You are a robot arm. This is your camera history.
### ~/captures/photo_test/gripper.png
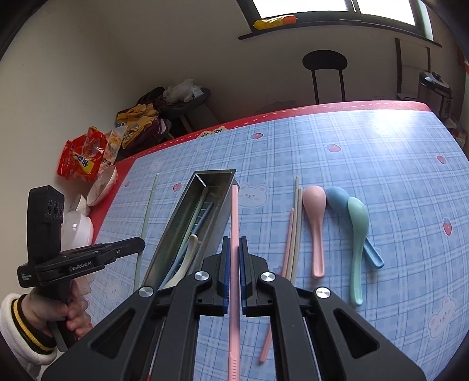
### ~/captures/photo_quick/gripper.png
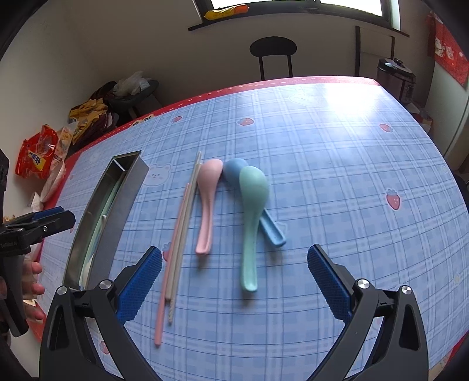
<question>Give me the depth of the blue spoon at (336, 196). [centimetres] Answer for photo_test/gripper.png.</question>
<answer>about 23.1 centimetres</answer>
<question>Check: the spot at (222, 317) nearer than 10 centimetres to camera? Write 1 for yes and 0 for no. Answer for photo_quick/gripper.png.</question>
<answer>0</answer>
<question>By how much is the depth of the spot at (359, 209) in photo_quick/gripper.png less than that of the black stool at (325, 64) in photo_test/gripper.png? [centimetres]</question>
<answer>48.0 centimetres</answer>
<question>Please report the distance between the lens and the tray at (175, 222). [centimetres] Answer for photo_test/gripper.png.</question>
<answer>about 30.7 centimetres</answer>
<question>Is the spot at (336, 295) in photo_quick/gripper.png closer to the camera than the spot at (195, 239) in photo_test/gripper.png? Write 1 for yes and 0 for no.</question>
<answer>1</answer>
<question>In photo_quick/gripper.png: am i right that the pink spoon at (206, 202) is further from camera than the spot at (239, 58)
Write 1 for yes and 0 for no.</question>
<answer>0</answer>
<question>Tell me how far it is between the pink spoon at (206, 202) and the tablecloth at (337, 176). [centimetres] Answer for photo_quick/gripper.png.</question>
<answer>about 17.3 centimetres</answer>
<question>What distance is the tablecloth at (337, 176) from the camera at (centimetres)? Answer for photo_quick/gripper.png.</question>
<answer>about 20.7 centimetres</answer>
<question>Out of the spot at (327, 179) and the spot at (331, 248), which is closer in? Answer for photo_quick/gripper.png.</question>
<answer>the spot at (331, 248)</answer>
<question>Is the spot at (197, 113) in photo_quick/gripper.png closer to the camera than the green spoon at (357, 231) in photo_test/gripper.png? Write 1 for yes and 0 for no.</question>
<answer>0</answer>
